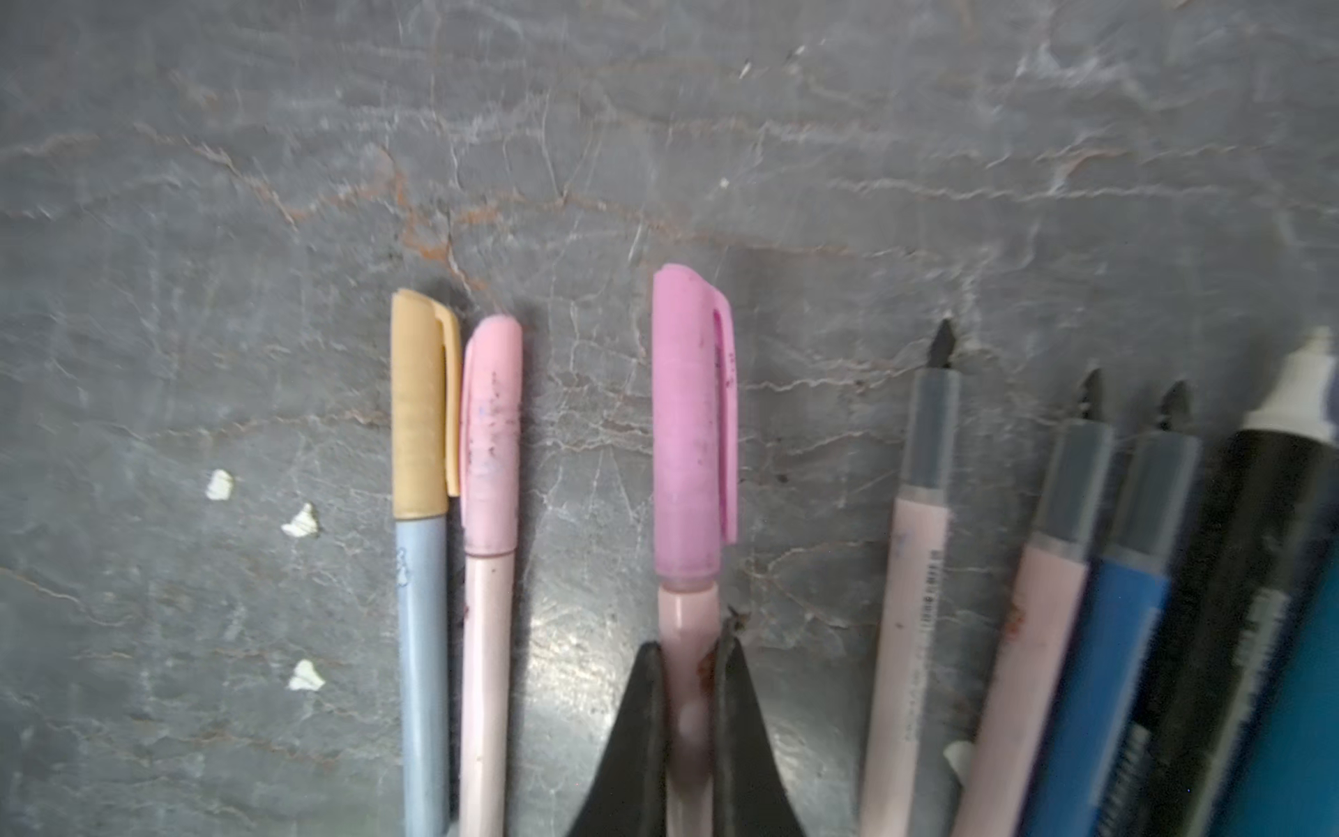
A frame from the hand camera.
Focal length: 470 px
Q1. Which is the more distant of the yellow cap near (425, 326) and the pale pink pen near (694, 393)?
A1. Looks like the yellow cap.

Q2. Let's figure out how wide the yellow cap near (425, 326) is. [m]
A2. Somewhere near 0.018 m.

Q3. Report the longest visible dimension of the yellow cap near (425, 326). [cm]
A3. I'd say 5.5 cm.

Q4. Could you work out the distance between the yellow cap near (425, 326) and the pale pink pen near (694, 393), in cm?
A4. Just about 8.1 cm.

